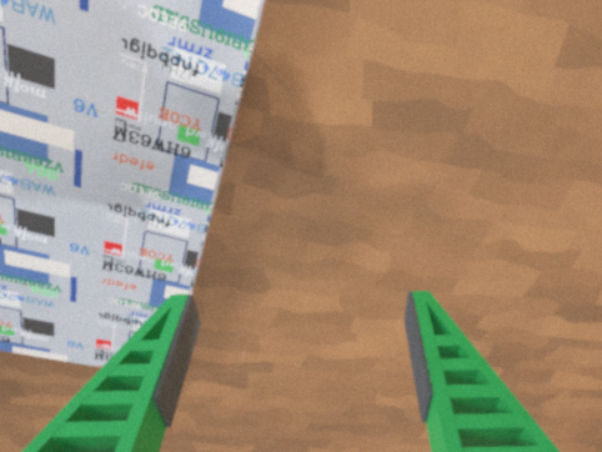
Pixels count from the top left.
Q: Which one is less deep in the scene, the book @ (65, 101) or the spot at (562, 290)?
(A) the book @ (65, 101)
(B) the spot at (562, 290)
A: (A) the book @ (65, 101)
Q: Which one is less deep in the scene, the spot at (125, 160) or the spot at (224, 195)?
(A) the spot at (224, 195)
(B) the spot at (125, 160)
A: (B) the spot at (125, 160)
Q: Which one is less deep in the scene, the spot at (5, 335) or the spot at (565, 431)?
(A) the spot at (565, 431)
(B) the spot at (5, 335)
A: (B) the spot at (5, 335)
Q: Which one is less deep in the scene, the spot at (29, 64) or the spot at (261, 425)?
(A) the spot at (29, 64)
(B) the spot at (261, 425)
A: (A) the spot at (29, 64)
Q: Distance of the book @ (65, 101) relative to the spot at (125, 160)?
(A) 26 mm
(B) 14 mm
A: (A) 26 mm
